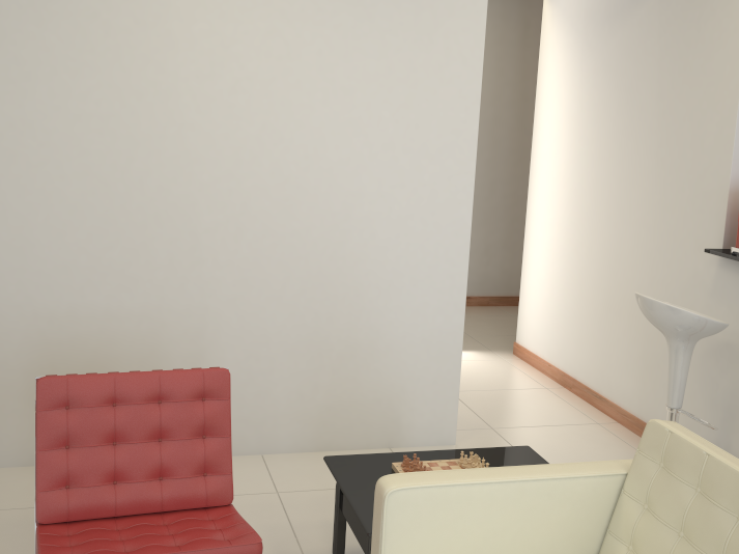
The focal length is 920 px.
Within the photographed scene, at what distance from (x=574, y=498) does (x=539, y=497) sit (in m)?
0.12

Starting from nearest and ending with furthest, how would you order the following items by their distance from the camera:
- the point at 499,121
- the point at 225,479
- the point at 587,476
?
the point at 587,476, the point at 225,479, the point at 499,121

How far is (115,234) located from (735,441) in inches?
127

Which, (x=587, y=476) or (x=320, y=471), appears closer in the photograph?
(x=587, y=476)

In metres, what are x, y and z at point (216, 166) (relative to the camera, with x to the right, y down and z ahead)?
(-0.75, -0.54, 4.49)

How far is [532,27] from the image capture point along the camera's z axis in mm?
8416

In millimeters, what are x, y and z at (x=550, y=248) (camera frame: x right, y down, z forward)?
(1296, -205, 6542)

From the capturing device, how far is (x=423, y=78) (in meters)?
4.68

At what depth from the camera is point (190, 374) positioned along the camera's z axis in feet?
11.3

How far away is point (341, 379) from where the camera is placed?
16.0 feet

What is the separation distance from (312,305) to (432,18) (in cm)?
160

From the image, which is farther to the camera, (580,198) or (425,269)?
(580,198)

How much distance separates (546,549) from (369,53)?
2666 millimetres

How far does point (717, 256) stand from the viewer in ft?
15.6

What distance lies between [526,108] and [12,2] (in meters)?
5.42

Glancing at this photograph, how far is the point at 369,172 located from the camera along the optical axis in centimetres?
470

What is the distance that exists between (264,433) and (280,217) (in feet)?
3.72

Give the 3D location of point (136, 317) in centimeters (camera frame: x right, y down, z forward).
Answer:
(-114, 20, 453)

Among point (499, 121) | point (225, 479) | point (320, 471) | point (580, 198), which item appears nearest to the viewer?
point (225, 479)

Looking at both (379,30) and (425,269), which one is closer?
(379,30)

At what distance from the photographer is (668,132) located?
5.16 meters

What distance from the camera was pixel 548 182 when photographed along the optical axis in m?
6.57

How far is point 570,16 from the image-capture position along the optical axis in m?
6.24
